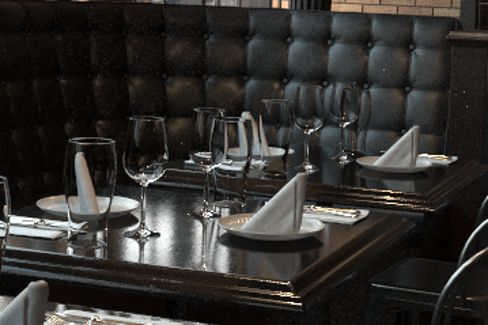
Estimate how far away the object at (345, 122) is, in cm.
381.7
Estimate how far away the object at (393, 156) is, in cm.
366.0
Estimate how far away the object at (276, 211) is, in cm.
260.4
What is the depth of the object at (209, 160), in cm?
276.1
